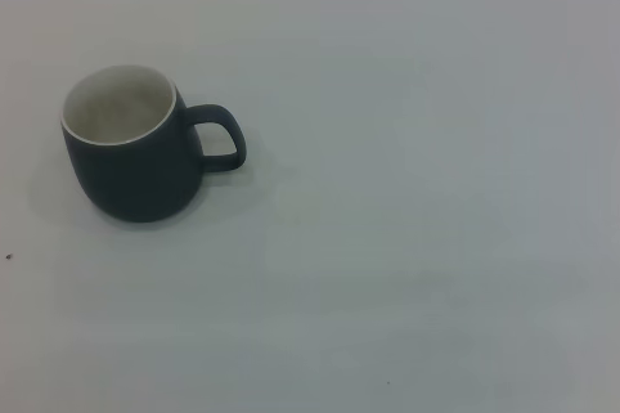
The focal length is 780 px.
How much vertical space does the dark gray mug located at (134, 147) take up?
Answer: 91 millimetres
